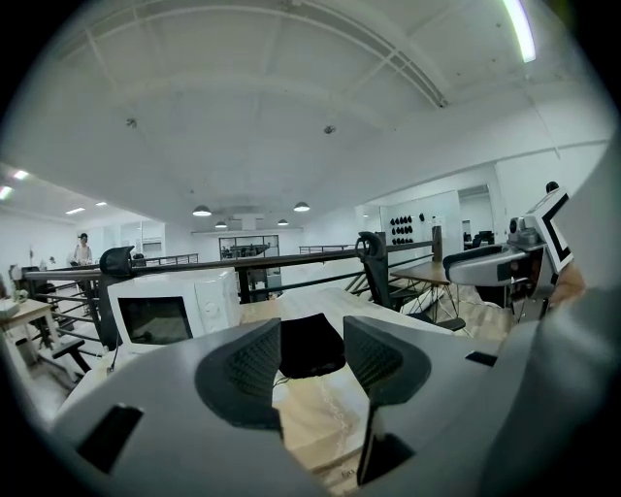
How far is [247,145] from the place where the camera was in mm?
2669

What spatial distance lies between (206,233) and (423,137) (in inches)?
325.25

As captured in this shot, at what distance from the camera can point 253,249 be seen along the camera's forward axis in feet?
22.548

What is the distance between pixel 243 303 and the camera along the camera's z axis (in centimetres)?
90.9

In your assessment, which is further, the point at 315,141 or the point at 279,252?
the point at 279,252

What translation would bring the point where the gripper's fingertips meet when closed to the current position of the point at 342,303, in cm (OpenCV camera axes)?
(16.0, 25.8, 66.6)

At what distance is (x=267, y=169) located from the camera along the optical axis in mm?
3682

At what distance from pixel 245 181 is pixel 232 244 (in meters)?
3.588

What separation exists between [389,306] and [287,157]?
3.841m

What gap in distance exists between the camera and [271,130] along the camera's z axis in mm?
2411

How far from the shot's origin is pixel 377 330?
6.8 cm

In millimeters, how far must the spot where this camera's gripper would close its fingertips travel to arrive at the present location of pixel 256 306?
801

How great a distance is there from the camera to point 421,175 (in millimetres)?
2297

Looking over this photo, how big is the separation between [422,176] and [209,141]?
4.298m

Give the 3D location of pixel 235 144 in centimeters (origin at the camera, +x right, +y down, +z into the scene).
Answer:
(-163.0, -220.5, 253.5)

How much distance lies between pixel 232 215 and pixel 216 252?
1.996 meters

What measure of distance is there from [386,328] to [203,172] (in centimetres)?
460.1

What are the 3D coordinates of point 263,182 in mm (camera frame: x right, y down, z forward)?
(-1517, -2055, 4252)

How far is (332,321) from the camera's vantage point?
59.1 centimetres

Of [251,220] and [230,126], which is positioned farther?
[251,220]

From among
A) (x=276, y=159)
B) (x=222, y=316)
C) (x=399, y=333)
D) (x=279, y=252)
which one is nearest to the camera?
(x=399, y=333)

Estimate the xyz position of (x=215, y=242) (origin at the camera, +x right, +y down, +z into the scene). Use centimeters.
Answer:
(-451.3, -24.4, 618.3)

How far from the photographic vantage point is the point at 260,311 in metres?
0.723

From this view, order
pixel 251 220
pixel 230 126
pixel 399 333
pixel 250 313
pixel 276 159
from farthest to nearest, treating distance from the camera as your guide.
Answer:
pixel 251 220
pixel 276 159
pixel 230 126
pixel 250 313
pixel 399 333

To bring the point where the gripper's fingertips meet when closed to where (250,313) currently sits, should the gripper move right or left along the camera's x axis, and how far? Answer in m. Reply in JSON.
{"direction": "left", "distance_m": 0.324}

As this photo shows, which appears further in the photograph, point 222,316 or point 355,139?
point 355,139

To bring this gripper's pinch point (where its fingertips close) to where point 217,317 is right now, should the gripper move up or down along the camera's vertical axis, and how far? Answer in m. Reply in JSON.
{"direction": "down", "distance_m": 0.153}
